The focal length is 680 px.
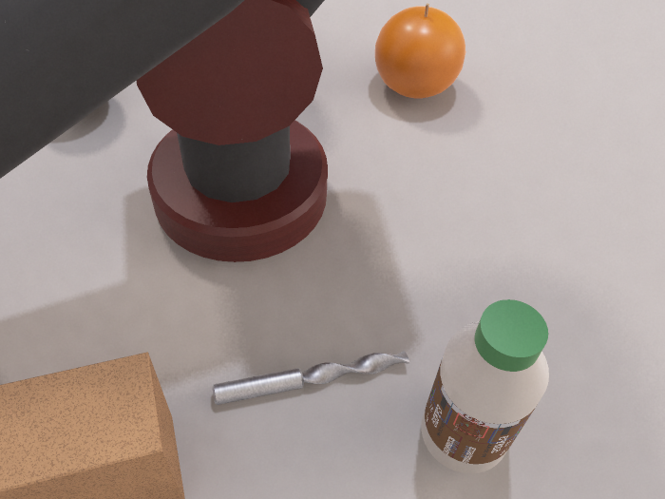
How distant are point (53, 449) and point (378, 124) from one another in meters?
0.35

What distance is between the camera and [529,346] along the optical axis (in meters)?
0.30

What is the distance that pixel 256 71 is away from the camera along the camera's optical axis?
1.156 ft

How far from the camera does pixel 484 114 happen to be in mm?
564

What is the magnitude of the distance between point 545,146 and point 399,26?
0.488 feet

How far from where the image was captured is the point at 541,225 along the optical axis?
49.2 centimetres

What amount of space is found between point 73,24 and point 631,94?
475mm

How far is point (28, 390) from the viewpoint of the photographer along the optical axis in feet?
1.03

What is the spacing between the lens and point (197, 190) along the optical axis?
0.46 m

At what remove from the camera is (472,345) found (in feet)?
1.04

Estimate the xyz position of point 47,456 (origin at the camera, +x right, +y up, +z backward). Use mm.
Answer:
(-126, -91, -297)

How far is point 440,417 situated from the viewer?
352mm

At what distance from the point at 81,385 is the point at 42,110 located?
127 millimetres

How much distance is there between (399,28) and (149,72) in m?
0.25

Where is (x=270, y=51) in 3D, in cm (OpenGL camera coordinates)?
(-3.1, 9.9, -34.4)

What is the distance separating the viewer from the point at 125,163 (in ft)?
1.69

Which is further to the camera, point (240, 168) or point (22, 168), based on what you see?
point (22, 168)

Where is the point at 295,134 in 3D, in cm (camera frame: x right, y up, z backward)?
(-2.6, 8.3, -49.1)

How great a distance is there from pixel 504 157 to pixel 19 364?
0.38 meters
